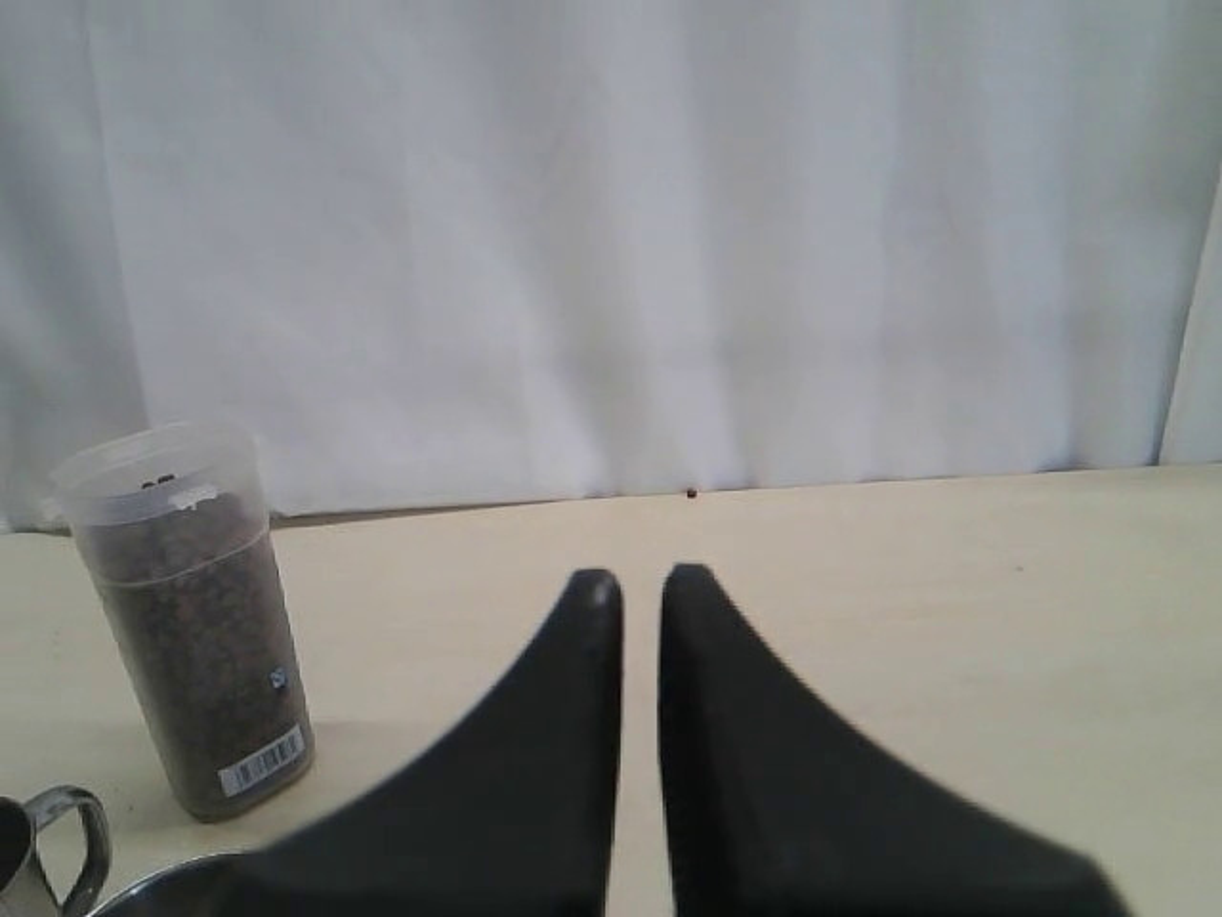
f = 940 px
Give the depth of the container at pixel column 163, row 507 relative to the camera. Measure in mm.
The depth of the container at pixel column 163, row 507 is 385 mm.
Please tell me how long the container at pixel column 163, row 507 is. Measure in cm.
The longest visible dimension of the container at pixel column 163, row 507 is 17.9 cm.
